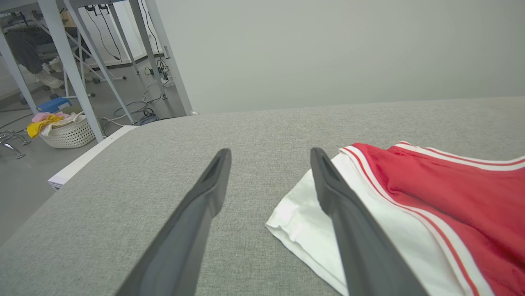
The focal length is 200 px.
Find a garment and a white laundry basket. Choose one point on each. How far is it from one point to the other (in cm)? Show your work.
Garment: at (443, 200), depth ≈ 15.4 cm
White laundry basket: at (71, 135), depth ≈ 102.1 cm
Difference in the image plane ≈ 114.9 cm
Depth difference = 102.1 - 15.4 = 86.7 cm
Distance = √(difference in the image plane² + depth difference²) = √(114.9² + 86.7²) = 143.9 cm
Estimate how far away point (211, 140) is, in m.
0.31
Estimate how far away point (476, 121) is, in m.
0.27
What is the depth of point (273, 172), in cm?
23.4
